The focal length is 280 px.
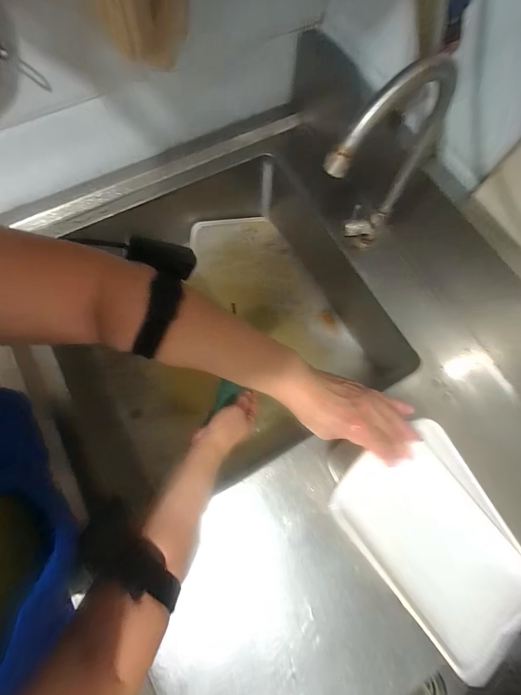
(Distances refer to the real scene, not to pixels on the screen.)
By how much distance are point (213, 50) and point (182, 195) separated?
235mm

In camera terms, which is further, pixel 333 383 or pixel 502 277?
pixel 502 277

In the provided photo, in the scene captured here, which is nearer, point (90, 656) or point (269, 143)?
point (90, 656)

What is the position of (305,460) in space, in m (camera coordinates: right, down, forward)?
(0.063, 0.157, 0.390)

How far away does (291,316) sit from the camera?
2.125 ft

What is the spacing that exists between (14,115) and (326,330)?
0.623 meters

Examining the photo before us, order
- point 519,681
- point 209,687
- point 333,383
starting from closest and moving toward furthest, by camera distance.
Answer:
1. point 333,383
2. point 209,687
3. point 519,681

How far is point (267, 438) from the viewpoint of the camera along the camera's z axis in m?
0.566

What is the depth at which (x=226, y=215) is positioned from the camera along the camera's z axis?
0.647 m

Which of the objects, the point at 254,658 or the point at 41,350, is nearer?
the point at 254,658

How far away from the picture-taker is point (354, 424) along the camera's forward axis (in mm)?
260

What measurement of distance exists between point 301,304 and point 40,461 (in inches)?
21.73

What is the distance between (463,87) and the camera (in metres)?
0.374

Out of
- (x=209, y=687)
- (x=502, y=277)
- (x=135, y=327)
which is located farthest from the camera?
(x=502, y=277)

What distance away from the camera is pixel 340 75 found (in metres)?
0.531

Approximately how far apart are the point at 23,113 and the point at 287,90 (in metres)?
0.452

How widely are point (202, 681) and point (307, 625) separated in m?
0.138

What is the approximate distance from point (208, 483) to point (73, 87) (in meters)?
0.567

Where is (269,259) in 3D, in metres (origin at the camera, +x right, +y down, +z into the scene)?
(0.024, -0.219, 0.694)

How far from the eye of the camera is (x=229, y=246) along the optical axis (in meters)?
0.701

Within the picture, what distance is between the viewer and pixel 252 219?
0.700 metres

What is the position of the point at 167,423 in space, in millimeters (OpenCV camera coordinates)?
(-195, 159, 586)

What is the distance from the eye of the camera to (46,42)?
33.9 cm
